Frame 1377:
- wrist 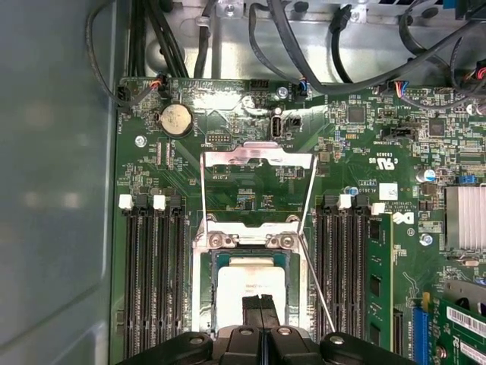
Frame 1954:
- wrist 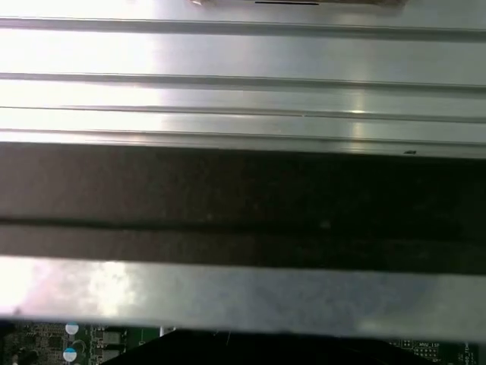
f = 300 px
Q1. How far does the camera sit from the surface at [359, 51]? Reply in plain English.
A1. The camera is separated from the surface at [359, 51] by 20.8 cm.

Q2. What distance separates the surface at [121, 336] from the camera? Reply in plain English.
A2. Seen from the camera, the surface at [121, 336] lies at a depth of 17.3 cm.

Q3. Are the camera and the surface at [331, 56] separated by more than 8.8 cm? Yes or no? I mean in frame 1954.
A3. yes

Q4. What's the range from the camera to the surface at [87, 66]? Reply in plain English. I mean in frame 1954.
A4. Relative to the camera, the surface at [87, 66] sits at a depth of 21.1 cm.

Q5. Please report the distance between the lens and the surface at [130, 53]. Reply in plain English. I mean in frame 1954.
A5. The surface at [130, 53] is at a depth of 21.1 cm.

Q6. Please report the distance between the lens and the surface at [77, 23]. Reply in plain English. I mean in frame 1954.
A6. Looking through the camera, the surface at [77, 23] is about 21.2 cm away.

